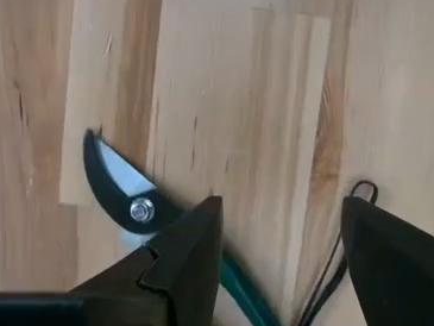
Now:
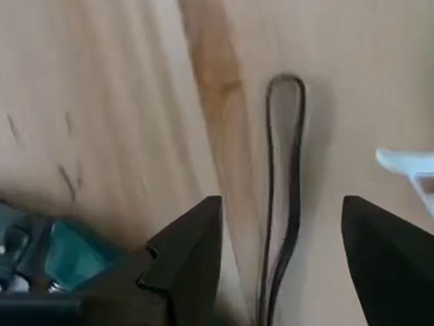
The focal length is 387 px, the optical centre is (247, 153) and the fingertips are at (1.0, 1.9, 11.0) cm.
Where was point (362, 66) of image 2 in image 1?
[415, 188]
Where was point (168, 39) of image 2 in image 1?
[304, 137]
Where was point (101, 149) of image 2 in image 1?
[240, 187]
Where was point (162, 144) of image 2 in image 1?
[277, 198]
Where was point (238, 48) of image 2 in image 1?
[344, 155]
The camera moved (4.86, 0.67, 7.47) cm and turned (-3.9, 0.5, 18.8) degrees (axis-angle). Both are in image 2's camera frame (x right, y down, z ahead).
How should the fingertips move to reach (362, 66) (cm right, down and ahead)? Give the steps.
In image 1: (415, 188)
Lens distortion: small
Without the rotation = (415, 188) rotated by (3.9, -0.5, -18.8) degrees = (409, 107)
Disparity in x = 409 − 362 = 47 px
Pixels from centre = 409 − 247 = 162 px
Depth = (focal length × move right − pixels from centre × move ahead) / disparity = (387 × 4.86 − 162 × 7.47) / 47 = (1880.82 − 1210.14) / 47 = 670.68 / 47 = 14.3 cm
Right of the camera = (x − centre x) × depth / focal length = (362 − 247) × 14.3 / 387 = 4.2 cm
Down from the camera = (y − centre y) × depth / focal length = (66 − 153) × 14.3 / 387 = -3.2 cm
From the fingertips = (right, down, depth) − fingertips = (4.2, -3.2, 14.3) − (1.0, 1.9, 11.0) = (3.2, -5.1, 3.3) cm
Between the fingers? no
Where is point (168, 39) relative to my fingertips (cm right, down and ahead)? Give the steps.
In image 1: (304, 137)
Lens distortion: small
Without the rotation = (304, 137) rotated by (3.9, -0.5, -18.8) degrees = (288, 94)
Disparity in x = 288 − 168 = 120 px
Pixels from centre = 288 − 247 = 41 px
Depth = (focal length × move right − pixels from centre × move ahead) / disparity = (387 × 4.86 − 41 × 7.47) / 120 = (1880.82 − 306.27) / 120 = 1574.55 / 120 = 13.1 cm
Right of the camera = (x − centre x) × depth / focal length = (168 − 247) × 13.1 / 387 = -2.7 cm
Down from the camera = (y − centre y) × depth / focal length = (39 − 153) × 13.1 / 387 = -3.9 cm
From the fingertips = (right, down, depth) − fingertips = (-2.7, -3.9, 13.1) − (1.0, 1.9, 11.0) = (-3.7, -5.8, 2.1) cm
Between the fingers? no
